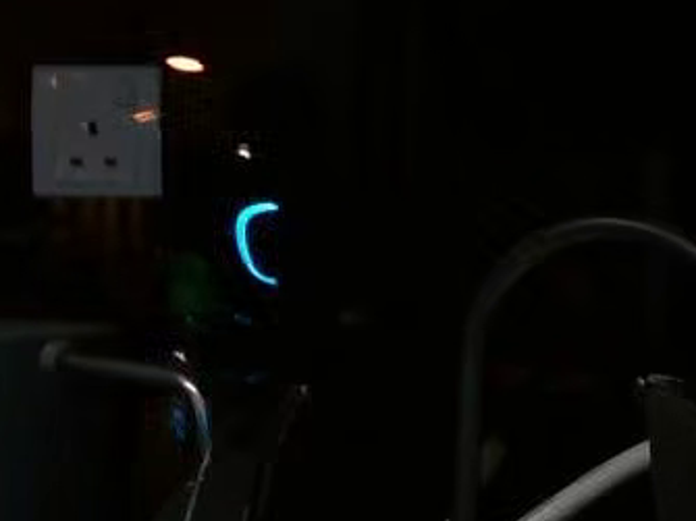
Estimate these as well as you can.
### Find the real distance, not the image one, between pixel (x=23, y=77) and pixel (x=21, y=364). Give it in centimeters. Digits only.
22.2

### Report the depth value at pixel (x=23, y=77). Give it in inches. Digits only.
21.5

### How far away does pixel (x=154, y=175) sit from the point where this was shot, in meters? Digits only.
0.538

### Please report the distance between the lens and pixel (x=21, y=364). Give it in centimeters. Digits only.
40.6

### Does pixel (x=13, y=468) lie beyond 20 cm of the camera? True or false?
True.

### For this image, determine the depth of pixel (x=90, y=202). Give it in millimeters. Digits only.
543

